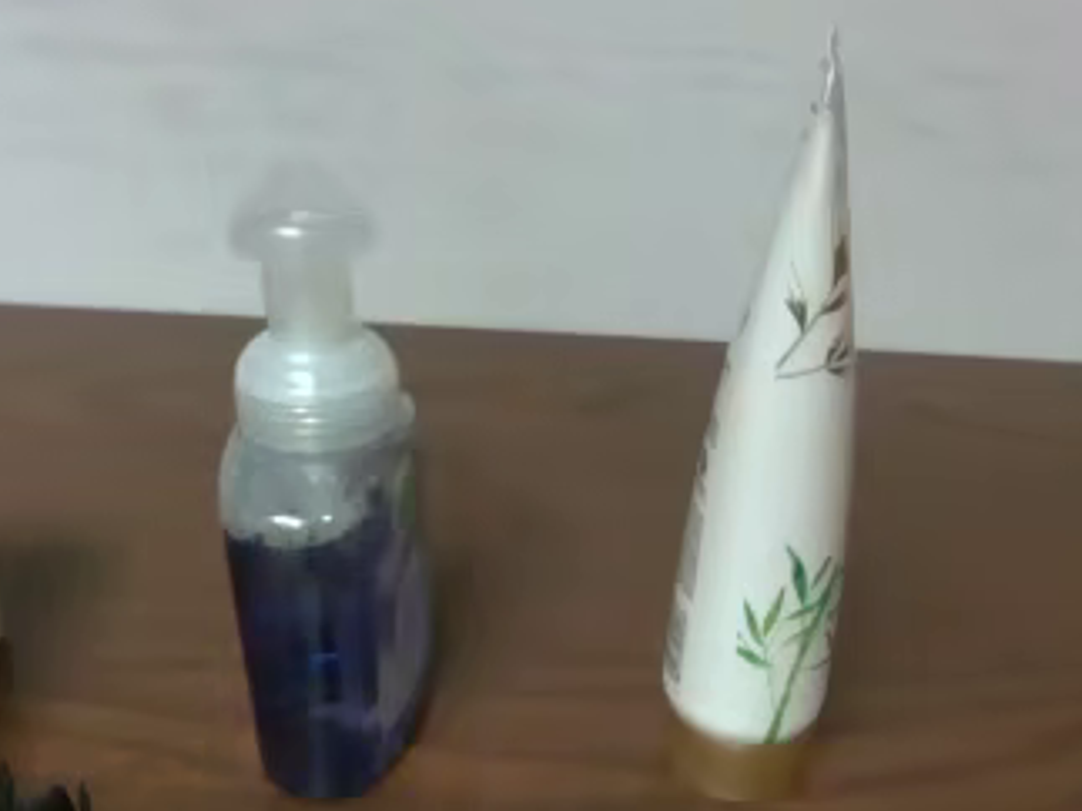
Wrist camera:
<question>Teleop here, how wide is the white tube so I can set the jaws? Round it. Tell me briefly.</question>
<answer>About 3 cm.</answer>
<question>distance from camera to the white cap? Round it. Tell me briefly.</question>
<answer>Roughly 27 cm from the viewpoint.</answer>
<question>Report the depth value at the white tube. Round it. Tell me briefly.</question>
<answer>28 cm.</answer>
